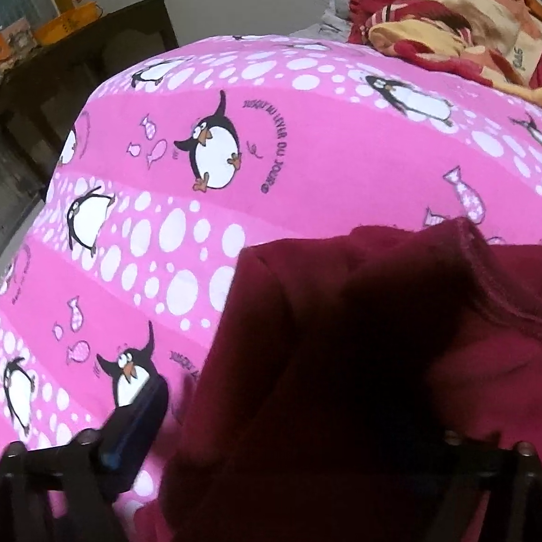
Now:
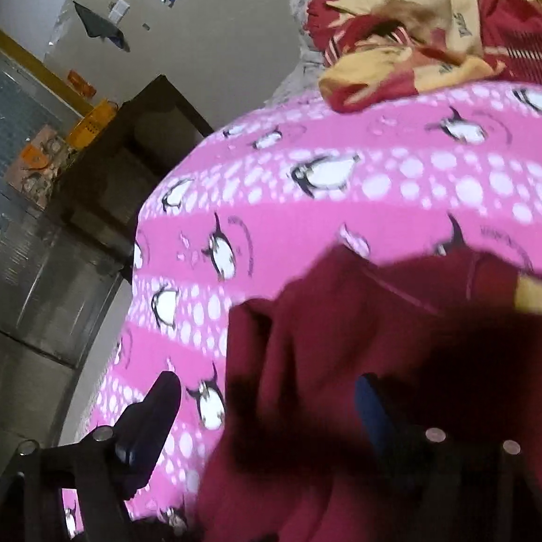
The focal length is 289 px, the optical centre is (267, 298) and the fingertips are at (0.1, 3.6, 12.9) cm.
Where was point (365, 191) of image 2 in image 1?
[478, 141]
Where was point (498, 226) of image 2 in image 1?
out of view
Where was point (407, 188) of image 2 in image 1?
[519, 163]
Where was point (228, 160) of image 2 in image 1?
[248, 50]
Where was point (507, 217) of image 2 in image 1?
out of view
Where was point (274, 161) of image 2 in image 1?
[335, 60]
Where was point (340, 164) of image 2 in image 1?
[431, 101]
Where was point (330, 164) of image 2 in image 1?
[417, 95]
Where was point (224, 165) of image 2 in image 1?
[243, 52]
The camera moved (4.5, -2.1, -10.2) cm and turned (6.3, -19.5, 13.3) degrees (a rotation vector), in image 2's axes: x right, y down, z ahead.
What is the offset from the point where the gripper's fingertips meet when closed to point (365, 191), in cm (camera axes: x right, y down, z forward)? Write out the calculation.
Same point in image 1: (478, 141)
Lens distortion: too large to triangulate
Depth by eye: about 17.0 cm
Right of the camera: about 6.4 cm
Down from the camera: about -7.0 cm
Offset = (right, down, depth) - fingertips = (6.4, -7.0, 17.0) - (0.1, 3.6, 12.9) = (6.3, -10.6, 4.1) cm
Between the fingers? no
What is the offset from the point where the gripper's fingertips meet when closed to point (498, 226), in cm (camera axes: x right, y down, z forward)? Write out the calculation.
Same point in image 1: out of view, so can't triangulate
Depth by eye: about 11.7 cm
Right of the camera: about 12.6 cm
Down from the camera: about -4.0 cm
Offset = (right, down, depth) - fingertips = (12.6, -4.0, 11.7) - (0.1, 3.6, 12.9) = (12.5, -7.6, -1.2) cm
Between the fingers? no
